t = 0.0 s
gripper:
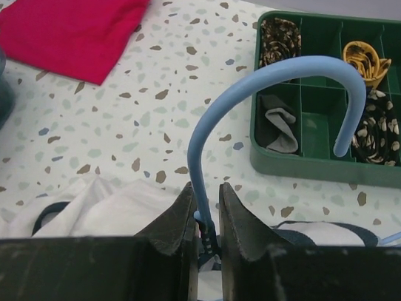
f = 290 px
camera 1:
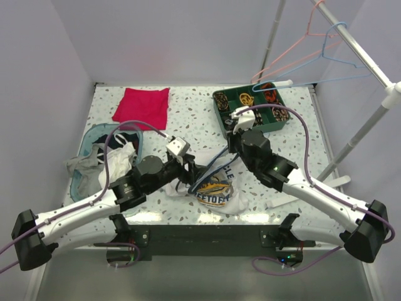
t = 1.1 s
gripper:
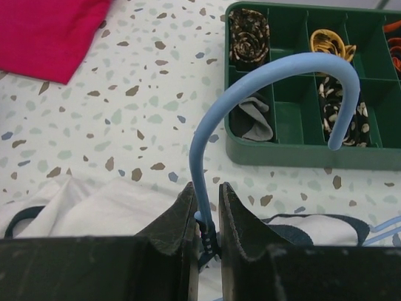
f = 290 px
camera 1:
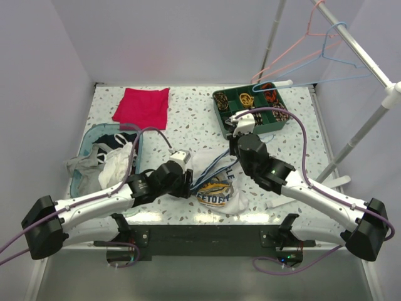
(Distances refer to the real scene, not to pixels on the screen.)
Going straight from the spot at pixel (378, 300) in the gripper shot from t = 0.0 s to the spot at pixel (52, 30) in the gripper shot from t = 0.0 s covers 613 mm.
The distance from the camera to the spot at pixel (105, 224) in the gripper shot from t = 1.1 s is 335 mm.
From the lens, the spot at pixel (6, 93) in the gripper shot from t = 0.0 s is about 447 mm away.
